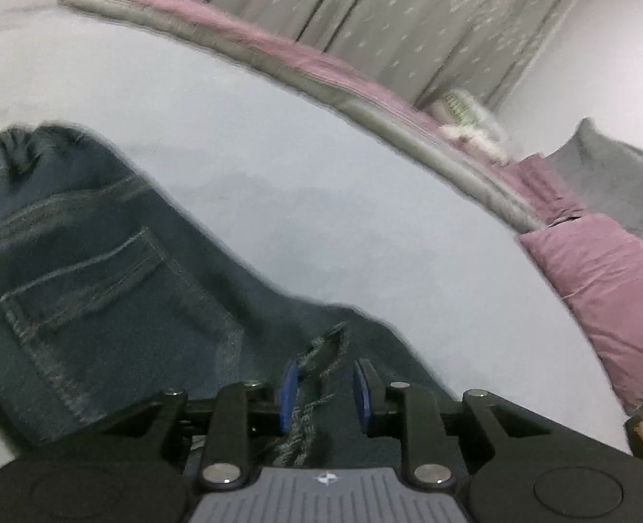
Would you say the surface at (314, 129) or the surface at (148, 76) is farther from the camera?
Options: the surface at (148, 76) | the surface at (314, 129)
the surface at (314, 129)
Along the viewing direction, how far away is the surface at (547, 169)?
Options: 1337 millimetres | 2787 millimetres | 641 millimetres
1337 millimetres
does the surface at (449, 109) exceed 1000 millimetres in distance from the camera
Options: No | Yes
Yes
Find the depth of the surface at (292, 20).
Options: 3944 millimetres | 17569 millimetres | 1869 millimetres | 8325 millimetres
1869 millimetres
